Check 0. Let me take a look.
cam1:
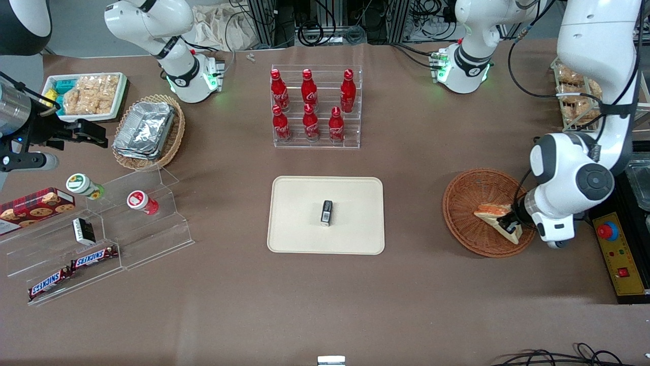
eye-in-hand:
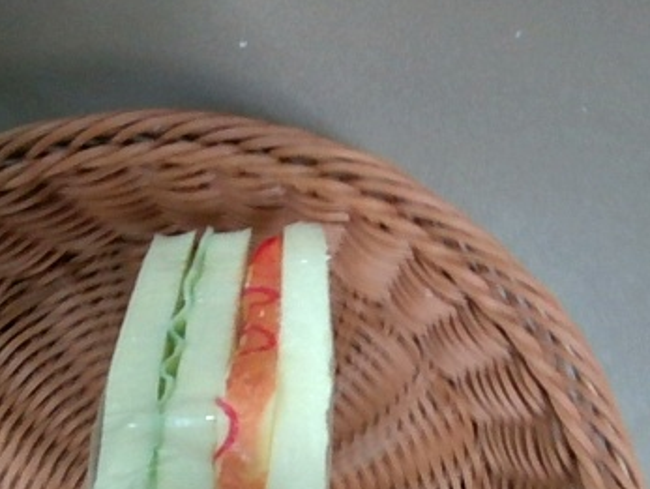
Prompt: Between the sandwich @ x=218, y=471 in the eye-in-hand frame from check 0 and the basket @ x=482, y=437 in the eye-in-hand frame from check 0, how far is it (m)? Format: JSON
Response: {"estimate_m": 0.13}

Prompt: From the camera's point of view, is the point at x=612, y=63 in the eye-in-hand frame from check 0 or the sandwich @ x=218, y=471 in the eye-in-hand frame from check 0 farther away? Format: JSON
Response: {"estimate": "point at x=612, y=63 in the eye-in-hand frame from check 0"}

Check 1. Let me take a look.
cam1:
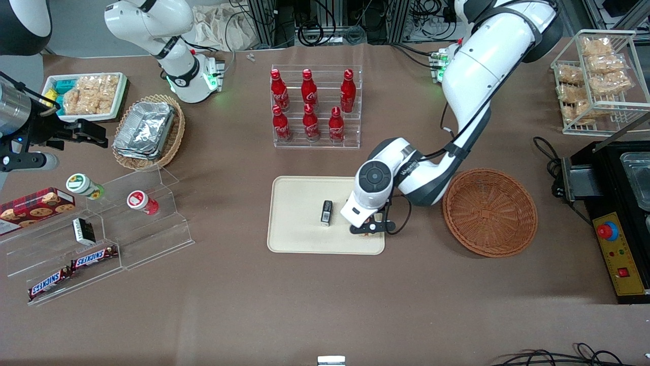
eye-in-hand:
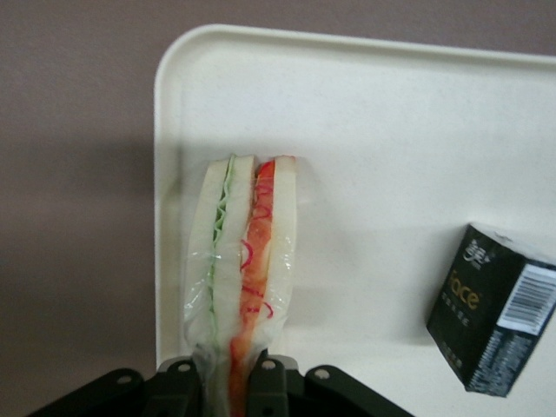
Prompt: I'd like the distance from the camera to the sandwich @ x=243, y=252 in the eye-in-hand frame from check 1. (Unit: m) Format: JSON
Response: {"estimate_m": 0.14}

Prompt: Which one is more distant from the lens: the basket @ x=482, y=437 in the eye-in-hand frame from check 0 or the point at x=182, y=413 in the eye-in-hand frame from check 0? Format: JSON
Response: {"estimate": "basket @ x=482, y=437 in the eye-in-hand frame from check 0"}

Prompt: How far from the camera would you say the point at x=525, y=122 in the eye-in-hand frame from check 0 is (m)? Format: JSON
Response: {"estimate_m": 0.26}

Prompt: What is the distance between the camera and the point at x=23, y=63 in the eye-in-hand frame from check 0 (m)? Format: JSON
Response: {"estimate_m": 0.25}

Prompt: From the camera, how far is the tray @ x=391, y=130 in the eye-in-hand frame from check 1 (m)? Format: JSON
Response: {"estimate_m": 0.18}

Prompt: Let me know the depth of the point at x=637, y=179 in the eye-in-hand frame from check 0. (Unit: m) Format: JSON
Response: {"estimate_m": 0.26}

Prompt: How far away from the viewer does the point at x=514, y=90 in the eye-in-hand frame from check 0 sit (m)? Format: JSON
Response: {"estimate_m": 0.25}

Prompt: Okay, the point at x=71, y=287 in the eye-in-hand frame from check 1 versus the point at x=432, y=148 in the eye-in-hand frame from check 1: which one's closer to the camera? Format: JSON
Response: {"estimate": "point at x=432, y=148 in the eye-in-hand frame from check 1"}

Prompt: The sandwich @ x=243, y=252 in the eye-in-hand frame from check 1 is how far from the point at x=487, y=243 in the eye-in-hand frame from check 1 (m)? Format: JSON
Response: {"estimate_m": 0.13}

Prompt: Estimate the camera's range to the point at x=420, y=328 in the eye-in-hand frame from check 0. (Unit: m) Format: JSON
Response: {"estimate_m": 0.23}

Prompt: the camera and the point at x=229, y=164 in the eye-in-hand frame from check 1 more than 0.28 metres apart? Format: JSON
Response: {"estimate": false}

